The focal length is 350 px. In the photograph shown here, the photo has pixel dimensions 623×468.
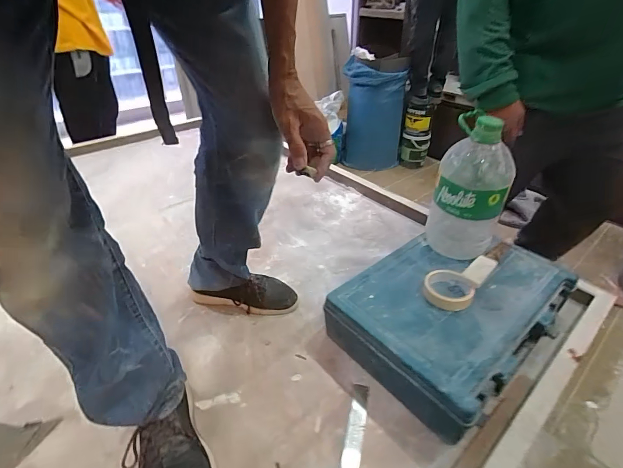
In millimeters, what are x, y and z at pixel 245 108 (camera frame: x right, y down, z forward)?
(-96, -184, 521)

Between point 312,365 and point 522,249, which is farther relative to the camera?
point 522,249

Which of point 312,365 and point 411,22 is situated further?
point 411,22

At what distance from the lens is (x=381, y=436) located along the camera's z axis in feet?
1.989

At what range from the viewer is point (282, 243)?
1060 mm

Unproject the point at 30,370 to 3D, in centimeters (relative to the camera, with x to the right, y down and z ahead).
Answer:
(-56.5, 27.5, 73.2)

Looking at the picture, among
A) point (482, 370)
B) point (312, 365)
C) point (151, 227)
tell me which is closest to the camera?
point (482, 370)

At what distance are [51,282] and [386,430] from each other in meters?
0.554

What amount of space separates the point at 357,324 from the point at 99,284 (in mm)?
431

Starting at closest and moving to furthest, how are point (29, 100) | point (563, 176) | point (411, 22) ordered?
1. point (29, 100)
2. point (563, 176)
3. point (411, 22)

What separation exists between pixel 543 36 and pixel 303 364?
943 mm

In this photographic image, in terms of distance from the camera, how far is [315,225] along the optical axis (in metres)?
1.178

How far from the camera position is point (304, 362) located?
0.727 meters

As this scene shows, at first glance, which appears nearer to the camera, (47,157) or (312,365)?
(47,157)

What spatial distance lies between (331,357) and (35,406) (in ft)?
1.821

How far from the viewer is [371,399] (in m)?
0.659

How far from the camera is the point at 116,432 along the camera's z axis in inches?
24.66

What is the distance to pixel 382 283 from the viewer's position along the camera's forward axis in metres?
0.752

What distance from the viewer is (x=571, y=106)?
2.889 ft

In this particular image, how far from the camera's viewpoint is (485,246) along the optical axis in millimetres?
825

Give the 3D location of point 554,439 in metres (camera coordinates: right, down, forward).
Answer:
(0.685, 0.577, 0.957)

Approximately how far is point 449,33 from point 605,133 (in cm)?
134.9

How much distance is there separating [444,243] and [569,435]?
0.696 meters
